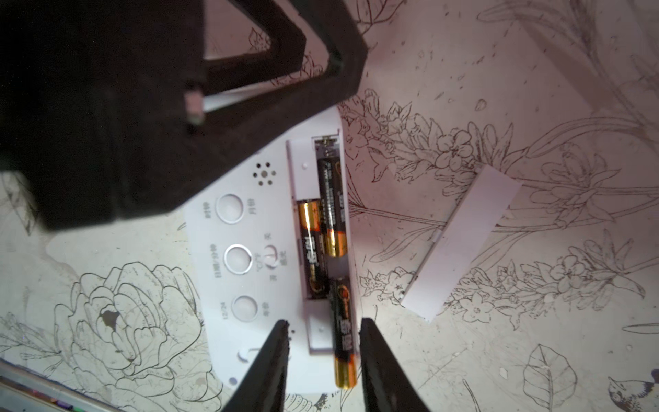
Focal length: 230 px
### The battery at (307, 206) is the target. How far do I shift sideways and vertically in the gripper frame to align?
Left 0.8 cm / up 4.0 cm

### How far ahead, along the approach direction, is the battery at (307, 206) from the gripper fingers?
2.8 cm

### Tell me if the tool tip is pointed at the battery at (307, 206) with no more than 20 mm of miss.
No

